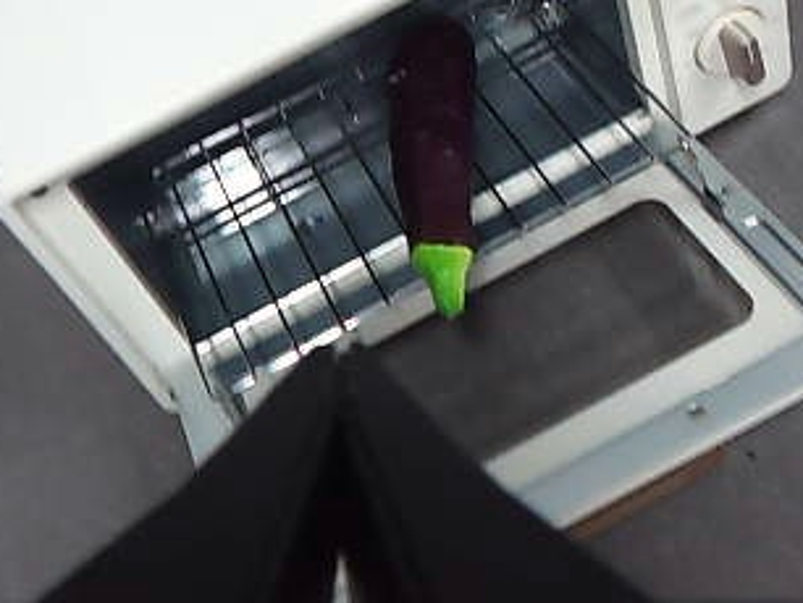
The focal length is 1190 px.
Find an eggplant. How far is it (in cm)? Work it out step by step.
Location: (434, 121)
Edge pixels: (392, 165), (473, 165)
Span in the image = 473 − 392 = 81 px
Real span ≈ 3.7 cm
Distance from the camera = focal length × real span / span in the image = 1190 × 3.7 / 81 = 54.4 cm
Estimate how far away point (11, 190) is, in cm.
47.8
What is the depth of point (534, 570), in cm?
8.3
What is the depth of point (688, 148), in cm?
57.8
